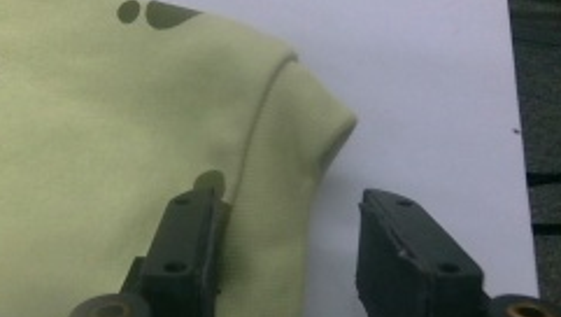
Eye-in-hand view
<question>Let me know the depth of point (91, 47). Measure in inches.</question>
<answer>5.7 in</answer>
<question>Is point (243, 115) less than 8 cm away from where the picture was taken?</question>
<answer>no</answer>
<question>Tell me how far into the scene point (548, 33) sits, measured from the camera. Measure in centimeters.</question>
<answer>122.3 cm</answer>
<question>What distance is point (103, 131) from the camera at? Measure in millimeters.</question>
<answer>132 mm</answer>
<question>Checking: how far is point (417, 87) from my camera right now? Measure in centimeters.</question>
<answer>15.2 cm</answer>
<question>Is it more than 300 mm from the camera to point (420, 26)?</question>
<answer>no</answer>
